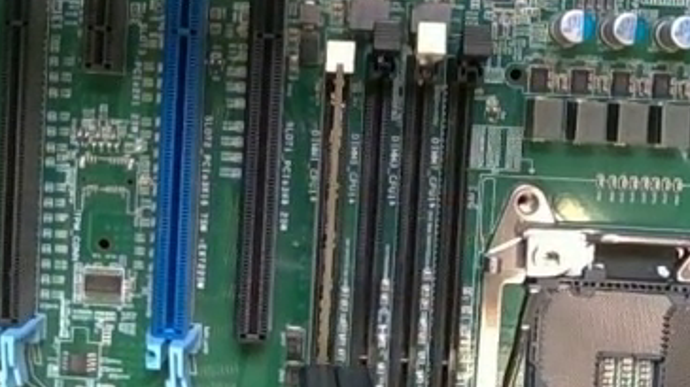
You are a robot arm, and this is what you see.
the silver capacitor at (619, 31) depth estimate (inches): 7
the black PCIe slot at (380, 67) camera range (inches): 7
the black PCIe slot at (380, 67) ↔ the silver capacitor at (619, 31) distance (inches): 2
